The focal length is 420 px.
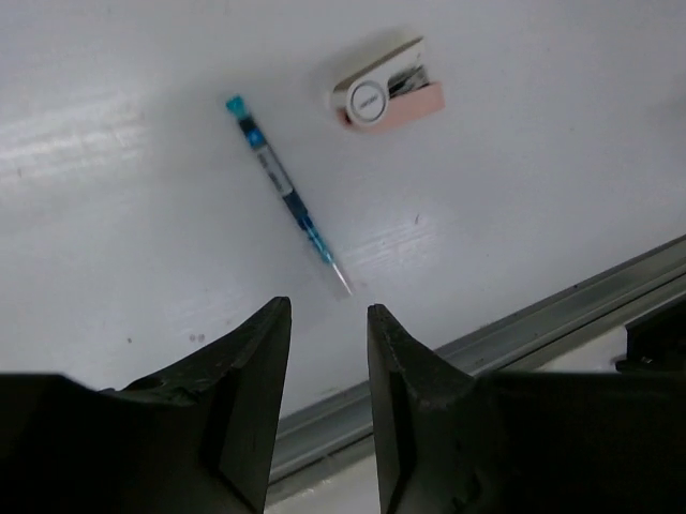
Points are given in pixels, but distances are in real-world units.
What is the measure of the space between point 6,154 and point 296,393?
0.714 feet

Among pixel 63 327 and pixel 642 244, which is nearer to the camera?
pixel 63 327

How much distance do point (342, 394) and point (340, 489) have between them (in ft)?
0.273

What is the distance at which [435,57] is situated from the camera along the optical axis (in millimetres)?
265

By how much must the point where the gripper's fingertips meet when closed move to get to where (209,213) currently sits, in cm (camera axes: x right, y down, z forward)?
(-7.1, -4.4, 9.3)

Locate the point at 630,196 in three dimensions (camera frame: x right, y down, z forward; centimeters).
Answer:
(25.3, -5.7, 36.6)

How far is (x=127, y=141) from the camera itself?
0.217 m

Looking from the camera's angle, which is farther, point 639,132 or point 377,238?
point 639,132

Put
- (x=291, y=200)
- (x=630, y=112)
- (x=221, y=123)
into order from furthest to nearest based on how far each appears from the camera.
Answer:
1. (x=630, y=112)
2. (x=291, y=200)
3. (x=221, y=123)

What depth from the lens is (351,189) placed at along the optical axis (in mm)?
269

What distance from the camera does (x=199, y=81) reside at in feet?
0.726

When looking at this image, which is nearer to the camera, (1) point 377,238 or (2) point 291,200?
(2) point 291,200

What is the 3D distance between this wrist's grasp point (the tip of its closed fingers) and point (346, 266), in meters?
0.136

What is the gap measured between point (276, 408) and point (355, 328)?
0.181 meters

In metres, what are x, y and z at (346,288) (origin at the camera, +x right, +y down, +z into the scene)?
(0.002, 0.019, 0.289)

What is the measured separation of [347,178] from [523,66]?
150 mm

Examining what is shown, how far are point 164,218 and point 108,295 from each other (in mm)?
53

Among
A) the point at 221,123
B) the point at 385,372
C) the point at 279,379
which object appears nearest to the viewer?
the point at 385,372

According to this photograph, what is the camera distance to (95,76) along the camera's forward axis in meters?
0.204

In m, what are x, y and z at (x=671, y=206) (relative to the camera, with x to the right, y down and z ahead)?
(0.307, -0.051, 0.390)

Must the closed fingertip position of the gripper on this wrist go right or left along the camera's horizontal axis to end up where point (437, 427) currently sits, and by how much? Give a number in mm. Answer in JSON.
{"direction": "right", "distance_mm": 17}

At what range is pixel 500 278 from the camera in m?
0.338

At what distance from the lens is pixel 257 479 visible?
0.099 meters

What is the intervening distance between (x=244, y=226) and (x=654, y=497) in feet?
0.788

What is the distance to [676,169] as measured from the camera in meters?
0.377

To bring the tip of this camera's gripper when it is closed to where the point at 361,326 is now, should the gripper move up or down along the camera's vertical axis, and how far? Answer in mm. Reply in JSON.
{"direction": "down", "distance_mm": 30}

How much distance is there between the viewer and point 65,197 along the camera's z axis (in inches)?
8.43
